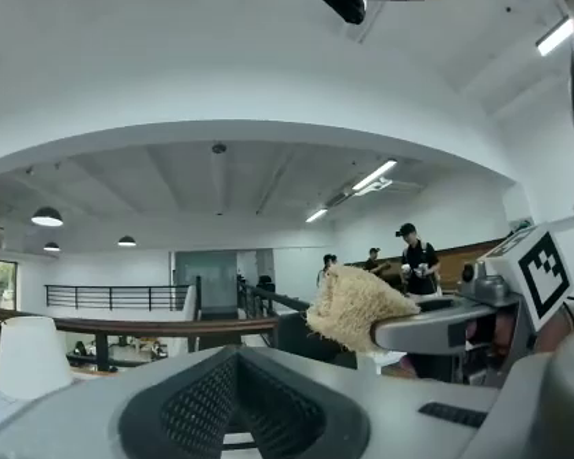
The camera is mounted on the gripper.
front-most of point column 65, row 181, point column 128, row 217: Point column 65, row 181
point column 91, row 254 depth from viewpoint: 4.5 m
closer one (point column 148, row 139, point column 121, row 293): Point column 148, row 139
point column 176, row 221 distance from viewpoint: 5.7 m
